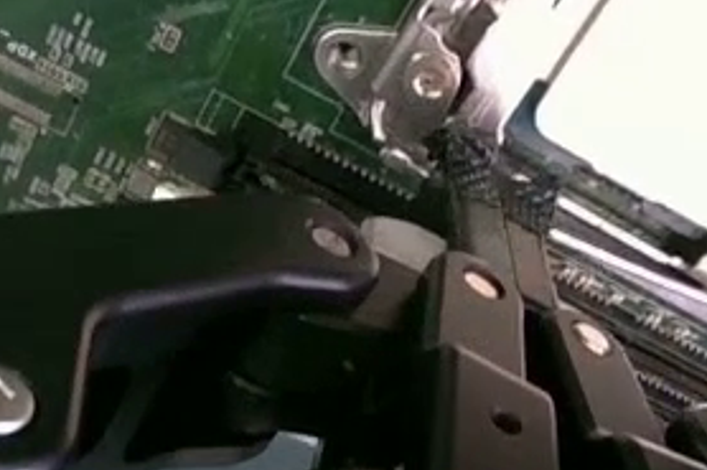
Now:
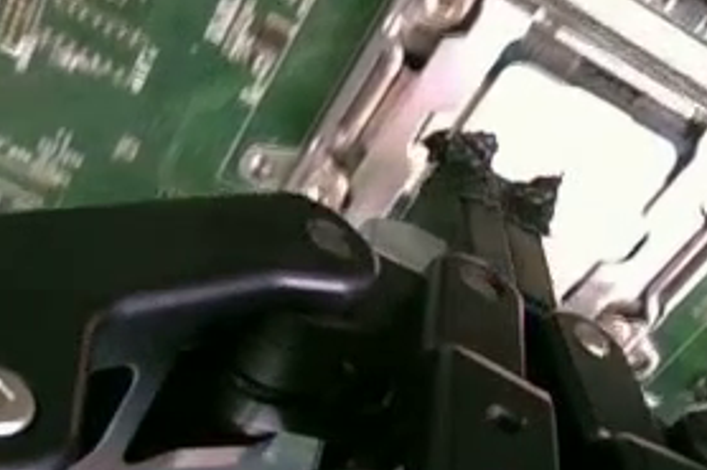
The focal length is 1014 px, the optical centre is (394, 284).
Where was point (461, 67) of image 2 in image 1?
out of view
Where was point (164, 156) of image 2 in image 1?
[214, 46]
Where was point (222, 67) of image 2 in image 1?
out of view
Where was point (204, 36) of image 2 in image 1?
out of view
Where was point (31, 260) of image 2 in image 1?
on the gripper
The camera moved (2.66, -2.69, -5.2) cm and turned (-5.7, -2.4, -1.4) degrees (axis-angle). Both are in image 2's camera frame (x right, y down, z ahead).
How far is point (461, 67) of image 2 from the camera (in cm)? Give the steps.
Match in image 1: out of view, so can't triangulate
Depth by eye ≈ 18.1 cm
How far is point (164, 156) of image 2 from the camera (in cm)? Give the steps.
Match in image 1: (214, 46)
Lens distortion: small
Without the rotation = (214, 46) rotated by (5.7, 2.4, 1.4) degrees = (260, -65)
Parallax in y = -65 - 156 = -221 px
Pixels from centre = -65 - 284 = -349 px
Depth = (focal length × move down - pixels from centre × move ahead) / parallax = (1014 × (-2.69) - (-349) × (-5.2)) / (-221) = (-2727.66 - 1814.8) / (-221) = -4542.46 / (-221) = 20.6 cm
